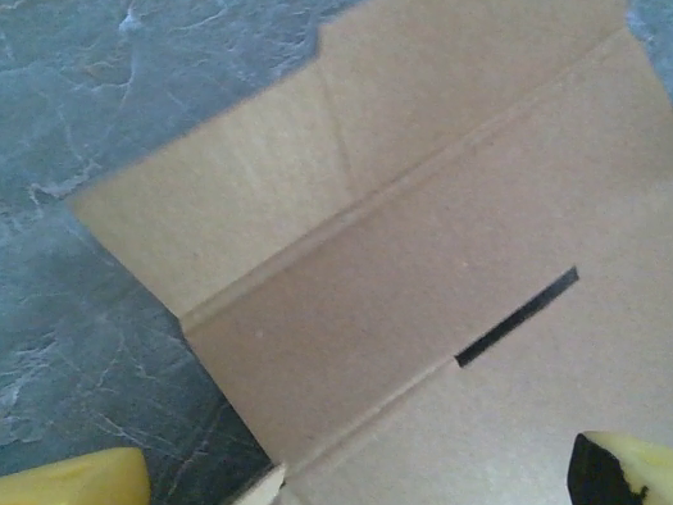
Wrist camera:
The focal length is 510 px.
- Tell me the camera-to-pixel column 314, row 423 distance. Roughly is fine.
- 12 cm
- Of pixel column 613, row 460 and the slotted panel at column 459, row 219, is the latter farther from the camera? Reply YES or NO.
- YES
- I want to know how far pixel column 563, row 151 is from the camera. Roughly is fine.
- 13 cm
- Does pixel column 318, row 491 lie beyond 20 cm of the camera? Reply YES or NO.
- NO
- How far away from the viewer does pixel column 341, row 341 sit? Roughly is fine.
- 12 cm
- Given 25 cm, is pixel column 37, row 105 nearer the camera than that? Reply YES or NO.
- YES
